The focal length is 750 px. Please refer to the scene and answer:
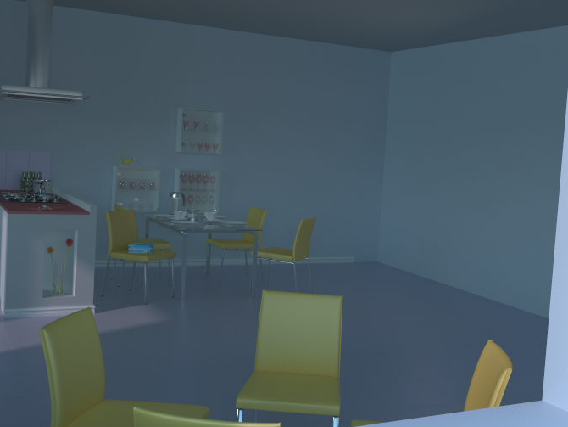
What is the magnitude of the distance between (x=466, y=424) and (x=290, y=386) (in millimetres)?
1349

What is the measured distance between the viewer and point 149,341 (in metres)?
4.95

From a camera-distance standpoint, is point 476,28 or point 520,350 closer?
point 520,350

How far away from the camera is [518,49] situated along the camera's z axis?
6.84 m

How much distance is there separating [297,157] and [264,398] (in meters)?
5.76

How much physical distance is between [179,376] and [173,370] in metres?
0.12

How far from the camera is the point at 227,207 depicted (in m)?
8.13

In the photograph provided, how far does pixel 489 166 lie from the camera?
23.1 ft

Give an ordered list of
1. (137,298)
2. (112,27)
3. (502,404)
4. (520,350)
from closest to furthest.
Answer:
(502,404)
(520,350)
(137,298)
(112,27)

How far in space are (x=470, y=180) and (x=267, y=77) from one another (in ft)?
8.11

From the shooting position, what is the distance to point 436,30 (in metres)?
7.09

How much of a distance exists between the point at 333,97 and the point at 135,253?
3383 millimetres

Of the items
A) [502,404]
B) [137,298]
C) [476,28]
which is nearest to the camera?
[502,404]

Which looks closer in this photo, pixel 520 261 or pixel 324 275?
pixel 520 261

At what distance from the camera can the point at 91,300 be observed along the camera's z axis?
222 inches

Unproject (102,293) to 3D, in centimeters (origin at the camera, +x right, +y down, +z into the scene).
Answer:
(-148, 65, 625)

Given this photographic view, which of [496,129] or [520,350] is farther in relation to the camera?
[496,129]

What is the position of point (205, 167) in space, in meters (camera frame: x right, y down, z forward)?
(-0.82, -0.48, 7.97)

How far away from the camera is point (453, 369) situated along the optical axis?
464 cm

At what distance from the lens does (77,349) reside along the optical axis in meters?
2.59

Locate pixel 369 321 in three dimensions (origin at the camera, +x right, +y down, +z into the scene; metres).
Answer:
(0.66, 0.84, 5.84)

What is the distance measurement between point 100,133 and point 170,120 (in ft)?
2.36

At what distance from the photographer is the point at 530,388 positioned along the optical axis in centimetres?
433
